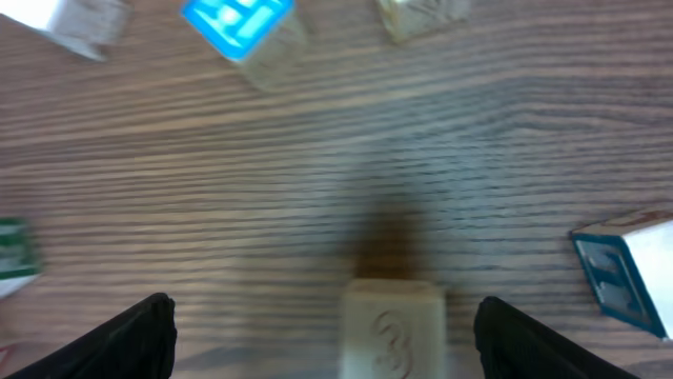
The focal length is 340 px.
The axial distance from the jaws to the blue cube located at (235, 22) is 58 mm.
Per the wrist feed, pointing the jaws at the blue cube located at (235, 22) needs a move up.
The remaining forward travel before the fingers are even with the separate green-topped cube located at (19, 263) is 50 mm.
The horizontal offset in the image from the tool tip to the blue cube located at (235, 22) is 34 mm to the left.
To line up with the separate green-topped cube located at (19, 263), the gripper must shift left.
